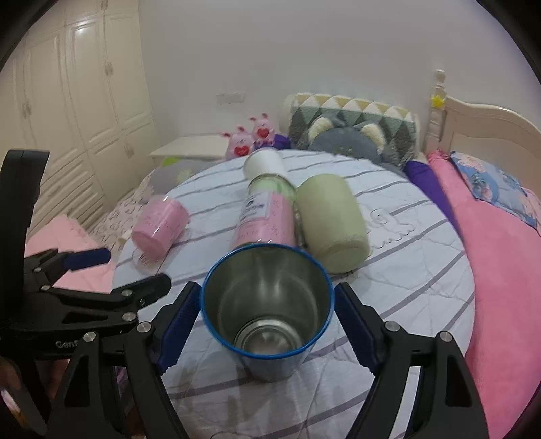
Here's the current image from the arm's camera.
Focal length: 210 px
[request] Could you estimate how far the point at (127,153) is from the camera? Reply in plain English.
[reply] The point at (127,153) appears at a camera distance of 147.9 cm.
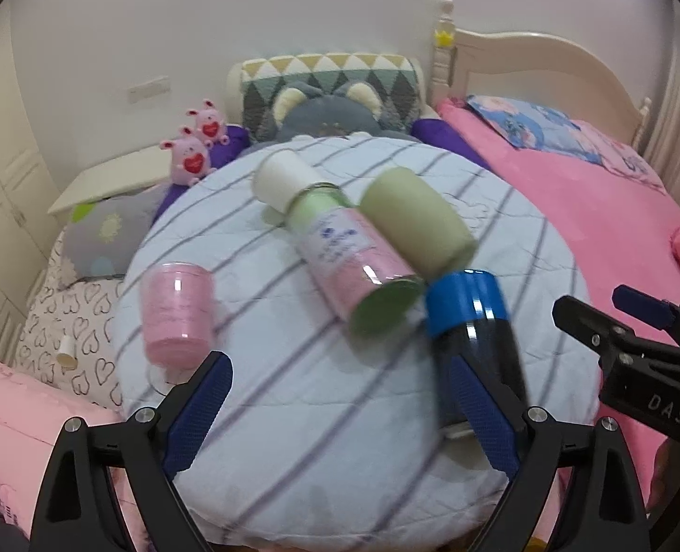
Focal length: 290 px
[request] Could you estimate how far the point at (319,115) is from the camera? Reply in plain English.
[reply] The point at (319,115) appears at a camera distance of 82.6 cm.
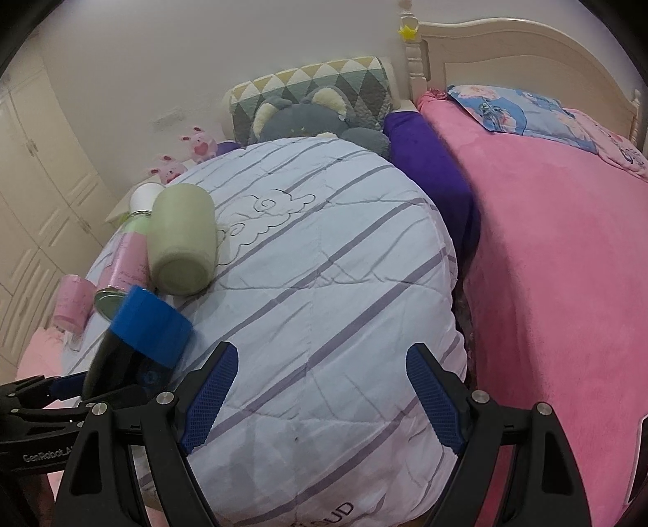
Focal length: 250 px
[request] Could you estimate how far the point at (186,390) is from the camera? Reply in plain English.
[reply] The point at (186,390) appears at a camera distance of 7.2 cm.
